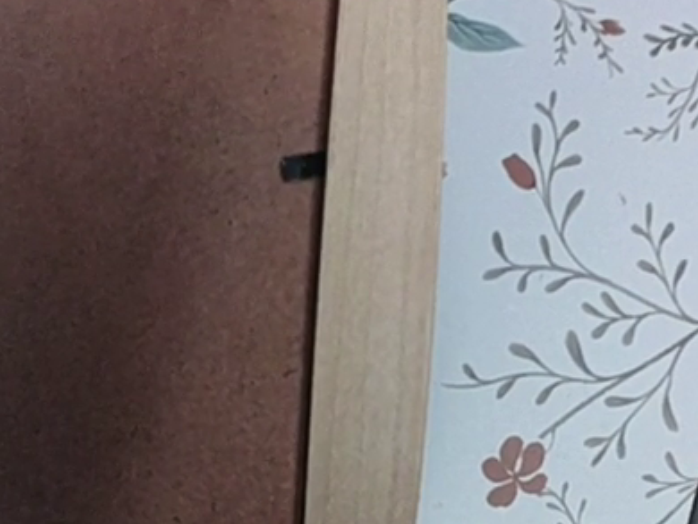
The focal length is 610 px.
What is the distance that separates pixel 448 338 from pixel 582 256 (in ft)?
0.143

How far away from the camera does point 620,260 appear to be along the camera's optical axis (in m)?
0.156

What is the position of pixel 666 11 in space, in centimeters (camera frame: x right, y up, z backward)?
(10.3, 8.4, -17.1)

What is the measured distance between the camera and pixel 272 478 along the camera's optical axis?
10.4 centimetres

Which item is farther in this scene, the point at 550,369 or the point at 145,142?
the point at 550,369

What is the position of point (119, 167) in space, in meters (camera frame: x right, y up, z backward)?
(-0.045, 0.019, -0.112)

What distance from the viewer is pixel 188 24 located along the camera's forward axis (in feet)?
0.378

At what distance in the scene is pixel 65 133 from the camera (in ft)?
0.373

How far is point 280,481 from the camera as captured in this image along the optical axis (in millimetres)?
104

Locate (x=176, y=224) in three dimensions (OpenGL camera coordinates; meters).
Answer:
(-0.032, 0.007, -0.111)

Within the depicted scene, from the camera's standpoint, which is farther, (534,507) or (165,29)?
(534,507)

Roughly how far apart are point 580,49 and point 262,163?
4.39 inches

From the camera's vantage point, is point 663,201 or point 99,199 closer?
point 99,199

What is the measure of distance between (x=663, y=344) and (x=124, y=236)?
0.456 ft

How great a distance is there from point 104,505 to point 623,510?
5.15 inches

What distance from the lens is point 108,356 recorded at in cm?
10.8

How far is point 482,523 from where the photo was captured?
0.474 ft

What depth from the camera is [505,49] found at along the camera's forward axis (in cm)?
16.6

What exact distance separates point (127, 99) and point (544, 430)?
12.7 centimetres

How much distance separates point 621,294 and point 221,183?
0.360ft

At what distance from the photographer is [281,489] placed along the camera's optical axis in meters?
0.104
